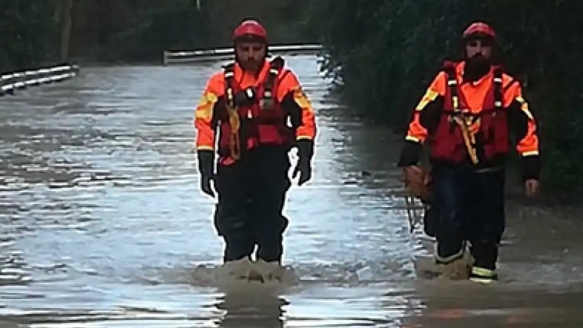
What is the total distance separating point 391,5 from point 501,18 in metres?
10.1

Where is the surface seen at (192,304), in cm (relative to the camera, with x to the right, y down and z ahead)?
(-60, 85, 1076)

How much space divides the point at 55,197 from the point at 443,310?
858 centimetres

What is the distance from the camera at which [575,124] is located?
16479 mm

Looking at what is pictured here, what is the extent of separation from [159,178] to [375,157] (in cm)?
476

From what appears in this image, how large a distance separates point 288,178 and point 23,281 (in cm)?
193

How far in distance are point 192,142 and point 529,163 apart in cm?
1546

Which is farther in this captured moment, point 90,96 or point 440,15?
point 90,96

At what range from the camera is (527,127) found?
11.5 m

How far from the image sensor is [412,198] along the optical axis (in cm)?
1547

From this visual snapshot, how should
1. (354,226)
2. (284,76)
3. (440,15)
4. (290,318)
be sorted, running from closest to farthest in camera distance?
(290,318), (284,76), (354,226), (440,15)

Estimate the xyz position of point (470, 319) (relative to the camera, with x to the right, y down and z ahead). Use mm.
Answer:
(1024, 888, 10076)

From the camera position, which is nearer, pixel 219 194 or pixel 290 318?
pixel 290 318

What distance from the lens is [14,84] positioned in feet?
149

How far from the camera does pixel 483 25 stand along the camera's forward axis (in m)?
11.5

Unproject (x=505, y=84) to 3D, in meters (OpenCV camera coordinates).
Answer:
(1.41, -0.52, 11.54)

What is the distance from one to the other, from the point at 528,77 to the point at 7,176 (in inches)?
249

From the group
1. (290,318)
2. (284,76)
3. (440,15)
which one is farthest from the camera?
(440,15)

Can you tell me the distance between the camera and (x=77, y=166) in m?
22.3

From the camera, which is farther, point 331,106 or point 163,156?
point 331,106

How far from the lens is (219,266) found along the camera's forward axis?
42.0 feet

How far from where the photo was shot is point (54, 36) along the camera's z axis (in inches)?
2863

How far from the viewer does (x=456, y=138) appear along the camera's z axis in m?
11.6
